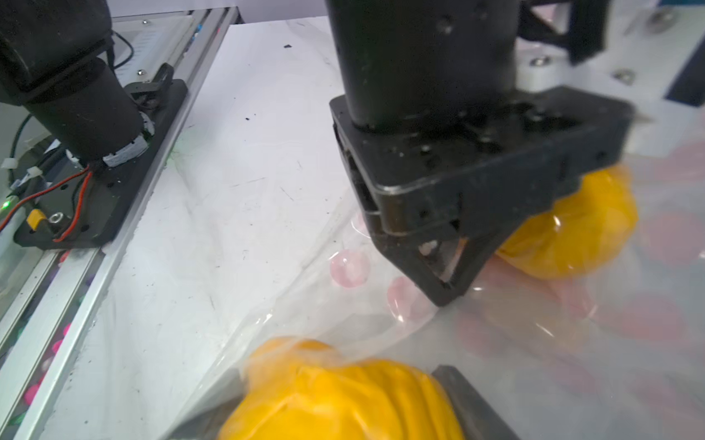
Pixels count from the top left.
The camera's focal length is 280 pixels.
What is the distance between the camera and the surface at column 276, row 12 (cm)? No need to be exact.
45 cm
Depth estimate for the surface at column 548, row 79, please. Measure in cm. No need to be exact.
9 cm
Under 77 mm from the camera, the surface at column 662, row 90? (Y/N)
N
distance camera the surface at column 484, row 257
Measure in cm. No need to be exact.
12 cm
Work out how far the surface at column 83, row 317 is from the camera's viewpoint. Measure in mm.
167 mm
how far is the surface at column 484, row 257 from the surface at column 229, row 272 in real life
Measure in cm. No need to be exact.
15 cm
